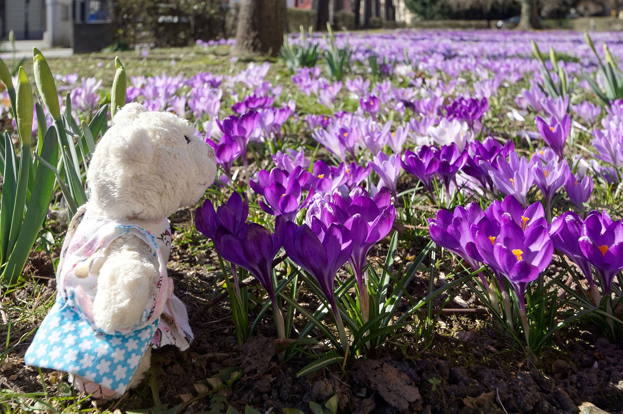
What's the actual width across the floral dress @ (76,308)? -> ~9.7 centimetres
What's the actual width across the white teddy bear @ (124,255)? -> ~8.0 centimetres
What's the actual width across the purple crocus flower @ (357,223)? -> ~6.0 centimetres
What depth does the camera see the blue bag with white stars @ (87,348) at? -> ~51.9 centimetres
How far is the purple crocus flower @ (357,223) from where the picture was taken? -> ~52.4 centimetres
